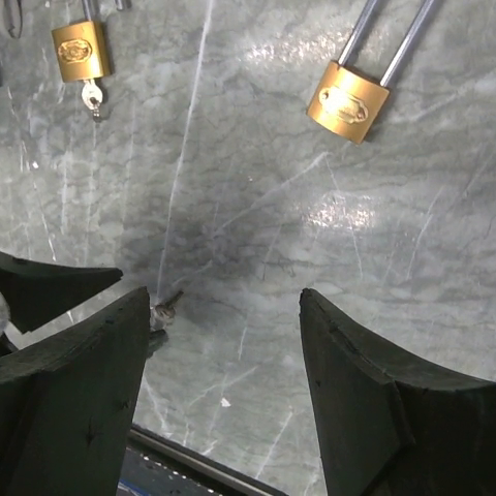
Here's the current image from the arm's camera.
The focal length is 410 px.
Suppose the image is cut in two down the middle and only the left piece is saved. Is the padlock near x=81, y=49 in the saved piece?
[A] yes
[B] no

A

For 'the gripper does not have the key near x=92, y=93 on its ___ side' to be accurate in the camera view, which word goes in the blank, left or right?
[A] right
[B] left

A

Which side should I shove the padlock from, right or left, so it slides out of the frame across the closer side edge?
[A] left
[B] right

B

